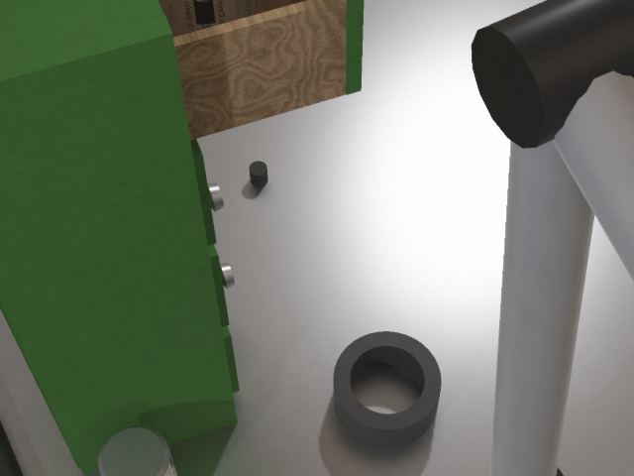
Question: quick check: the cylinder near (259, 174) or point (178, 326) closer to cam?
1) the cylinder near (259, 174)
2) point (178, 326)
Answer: 2) point (178, 326)

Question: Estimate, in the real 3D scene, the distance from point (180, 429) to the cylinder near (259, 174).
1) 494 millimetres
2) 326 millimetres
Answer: 2) 326 millimetres

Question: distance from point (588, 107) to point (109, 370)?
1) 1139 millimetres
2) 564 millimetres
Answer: 2) 564 millimetres

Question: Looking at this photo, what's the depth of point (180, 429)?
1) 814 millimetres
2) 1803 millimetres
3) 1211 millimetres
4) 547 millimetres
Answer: 3) 1211 millimetres

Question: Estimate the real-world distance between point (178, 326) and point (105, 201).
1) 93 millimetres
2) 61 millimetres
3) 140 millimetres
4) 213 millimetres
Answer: 4) 213 millimetres

